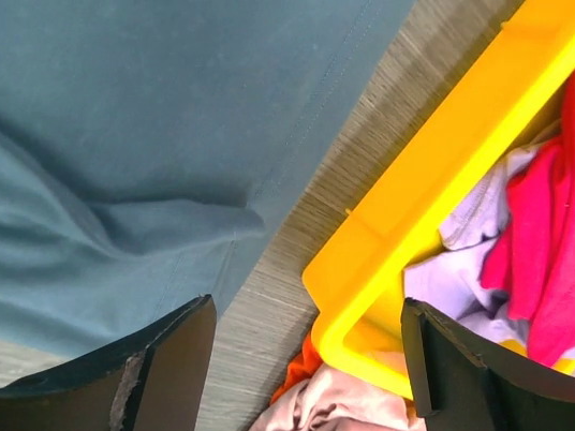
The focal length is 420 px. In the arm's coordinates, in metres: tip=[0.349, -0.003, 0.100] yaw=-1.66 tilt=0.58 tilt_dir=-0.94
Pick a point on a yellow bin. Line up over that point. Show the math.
Yellow bin: at (502, 102)
Going straight down, the gripper lands at: (254, 240)
Offset right in the image ≈ 0.109 m
Offset up in the image ≈ 0.059 m
Image right, in the arm's axes = (cos(yaw), sin(yaw)) = (cos(-1.66), sin(-1.66)) = (-0.089, -0.996)
Image up, in the arm's axes = (-sin(yaw), cos(yaw)) = (0.996, -0.089)
Move = offset right × image right + offset up × image up = 0.109 × (-0.089, -0.996) + 0.059 × (0.996, -0.089) = (0.049, -0.114) m
Target = tip + move = (0.349, -0.003) + (0.049, -0.114) = (0.398, -0.117) m
Length of the move = √(0.049² + (-0.114)²) = 0.124 m
Already lined up (within 0.02 m)? 0.124 ≥ 0.02, so no
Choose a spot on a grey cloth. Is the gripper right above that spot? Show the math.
Grey cloth: at (151, 134)
Going straight down, the gripper lands at: (254, 240)
Offset right in the image ≈ -0.034 m
Offset up in the image ≈ 0.047 m
Image right, in the arm's axes = (cos(yaw), sin(yaw)) = (cos(-1.66), sin(-1.66)) = (-0.089, -0.996)
Image up, in the arm's axes = (-sin(yaw), cos(yaw)) = (0.996, -0.089)
Move = offset right × image right + offset up × image up = -0.034 × (-0.089, -0.996) + 0.047 × (0.996, -0.089) = (0.050, 0.030) m
Target = tip + move = (0.349, -0.003) + (0.050, 0.030) = (0.399, 0.027) m
Length of the move = √(0.050² + 0.030²) = 0.058 m
Lined up (within 0.02 m)? 0.058 ≥ 0.02, so no
